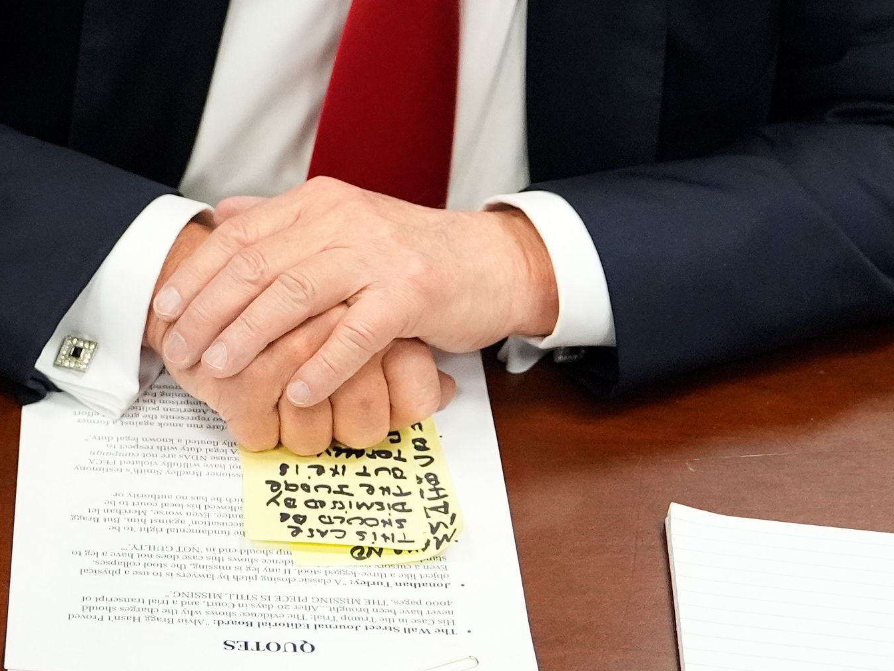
What's the z-distance of the white shirt cuff at (120, 312) from the camera, in metres? Just the number. 0.666
Could you check if the surface at (38, 454) is closer to the camera than 0.3 meters? nope
Let me check the distance from the printed document at (228, 590) to the white shirt cuff at (120, 312). Give it in metres. Just the number. 0.146
Estimate how far the surface at (803, 251) lies from the surface at (577, 308) in the physical scene. Give it in metres. Just the number. 0.121
